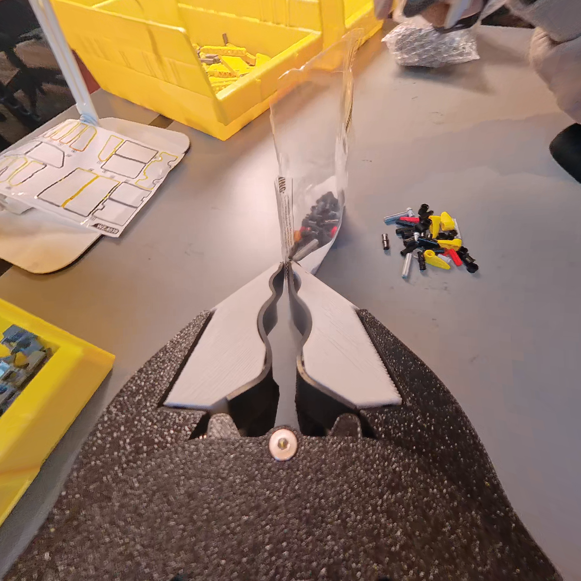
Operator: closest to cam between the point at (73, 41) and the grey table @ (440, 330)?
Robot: the grey table @ (440, 330)
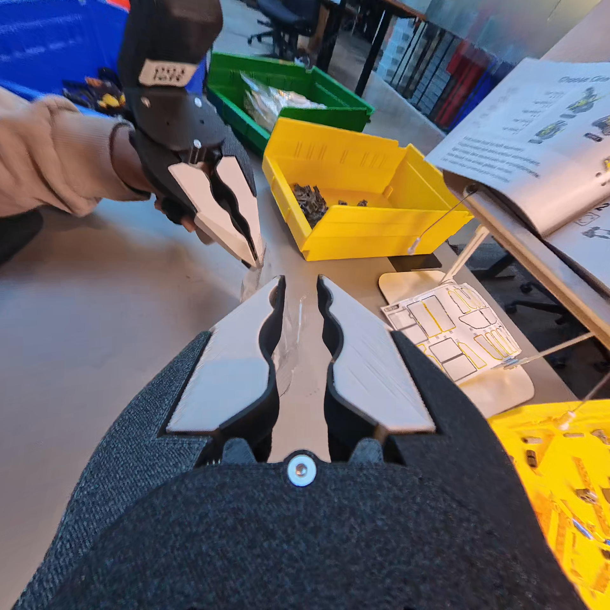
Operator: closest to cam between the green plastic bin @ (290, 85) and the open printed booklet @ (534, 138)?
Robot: the open printed booklet
